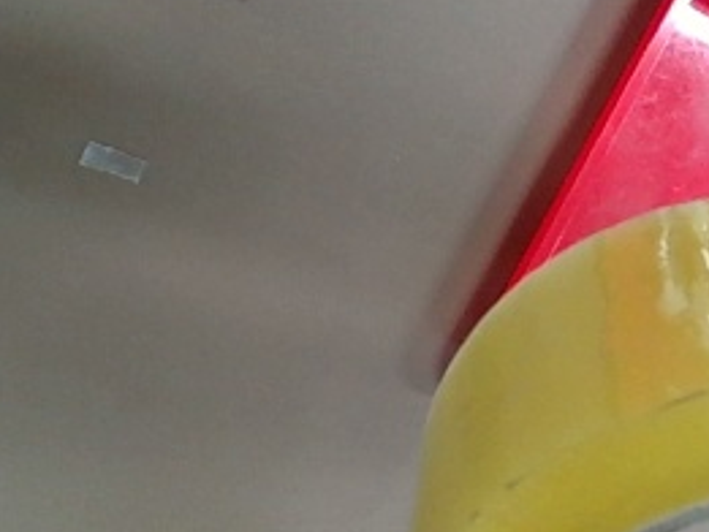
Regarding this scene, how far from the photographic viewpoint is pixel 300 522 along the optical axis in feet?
2.418

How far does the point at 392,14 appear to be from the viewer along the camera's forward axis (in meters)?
0.576

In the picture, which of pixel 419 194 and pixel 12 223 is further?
pixel 419 194

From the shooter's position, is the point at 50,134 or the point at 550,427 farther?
the point at 50,134

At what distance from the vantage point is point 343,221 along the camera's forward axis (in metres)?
0.629

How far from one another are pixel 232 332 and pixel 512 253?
0.203 meters

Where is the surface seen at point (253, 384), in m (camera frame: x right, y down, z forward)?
(-0.058, 0.071, 0.656)

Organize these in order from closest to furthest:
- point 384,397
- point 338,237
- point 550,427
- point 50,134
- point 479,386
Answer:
point 550,427 < point 479,386 < point 50,134 < point 338,237 < point 384,397

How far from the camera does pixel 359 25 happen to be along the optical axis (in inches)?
22.40

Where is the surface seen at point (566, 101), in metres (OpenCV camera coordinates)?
(0.138, -0.107, 0.673)

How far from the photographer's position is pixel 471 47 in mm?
614

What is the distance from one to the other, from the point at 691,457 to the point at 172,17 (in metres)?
0.444

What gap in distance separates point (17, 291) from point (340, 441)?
0.830ft

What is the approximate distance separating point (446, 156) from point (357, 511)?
0.276 metres

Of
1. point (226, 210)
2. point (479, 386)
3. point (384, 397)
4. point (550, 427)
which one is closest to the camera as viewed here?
point (550, 427)

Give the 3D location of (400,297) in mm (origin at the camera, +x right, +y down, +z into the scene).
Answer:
(31, 20, 683)

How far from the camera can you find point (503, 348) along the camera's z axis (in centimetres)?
14.1

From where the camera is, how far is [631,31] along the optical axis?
67.0cm

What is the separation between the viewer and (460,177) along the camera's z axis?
65.8 cm

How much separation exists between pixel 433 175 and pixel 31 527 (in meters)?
0.303

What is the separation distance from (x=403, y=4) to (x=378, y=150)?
87 mm

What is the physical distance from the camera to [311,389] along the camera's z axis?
0.682 meters

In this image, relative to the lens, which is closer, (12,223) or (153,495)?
(12,223)
